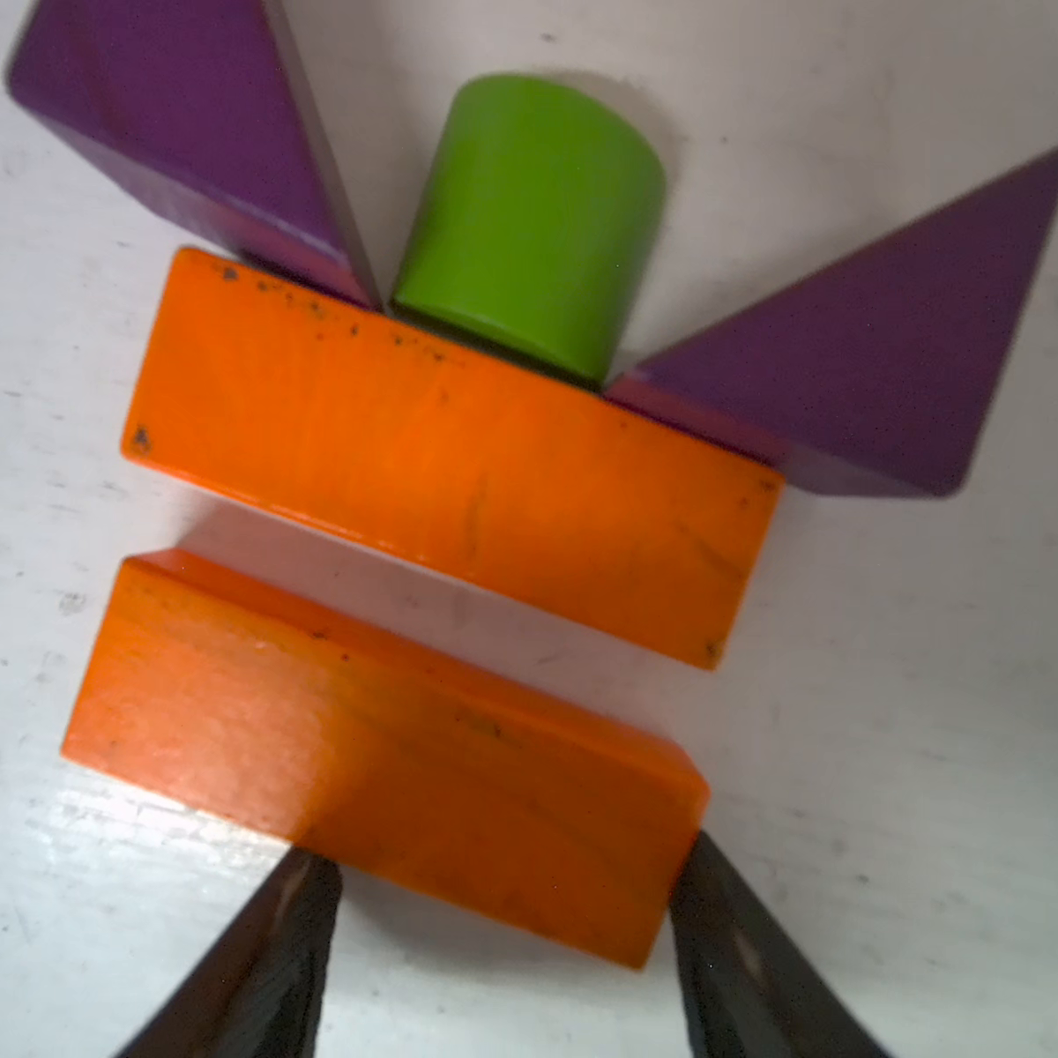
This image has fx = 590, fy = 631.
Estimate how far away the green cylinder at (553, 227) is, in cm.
8.3
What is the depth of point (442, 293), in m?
0.080
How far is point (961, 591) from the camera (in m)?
0.100
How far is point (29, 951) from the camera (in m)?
0.099
